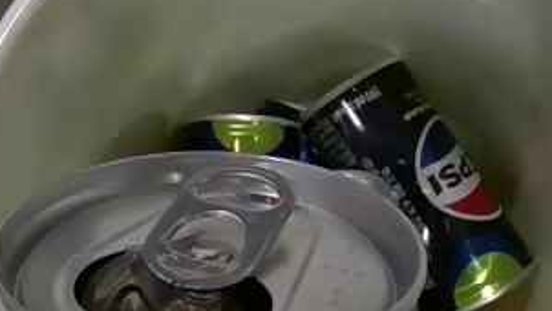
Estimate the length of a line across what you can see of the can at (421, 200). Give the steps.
Physical span ≈ 10.3 cm
Edges: (343, 85), (490, 301)
Span in pixels = √((490 − 343)² + (301 − 85)²) = 261 px
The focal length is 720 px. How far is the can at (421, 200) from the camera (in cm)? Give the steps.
Distance from the camera = focal length × physical span ÷ span in pixels = 720 × 10.3 ÷ 261 = 28.4 cm
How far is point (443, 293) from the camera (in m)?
0.284
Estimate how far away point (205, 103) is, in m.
0.305
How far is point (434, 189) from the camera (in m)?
0.284
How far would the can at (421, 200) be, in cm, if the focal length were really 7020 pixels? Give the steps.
Distance from the camera = focal length × physical span ÷ span in pixels = 7020 × 10.3 ÷ 261 = 277.0 cm
